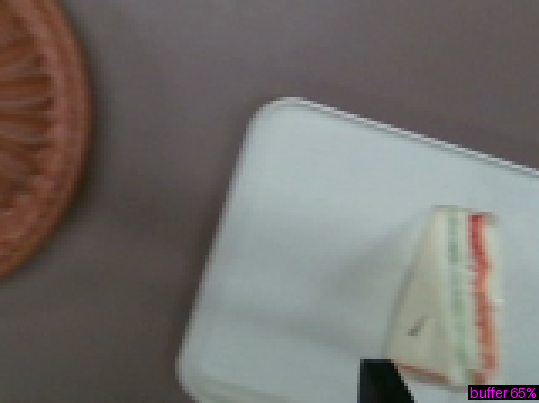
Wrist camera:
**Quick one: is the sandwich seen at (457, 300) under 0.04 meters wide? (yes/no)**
No

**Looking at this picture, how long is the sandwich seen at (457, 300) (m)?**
0.152

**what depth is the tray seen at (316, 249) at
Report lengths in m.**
0.541

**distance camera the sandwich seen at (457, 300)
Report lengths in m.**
0.540

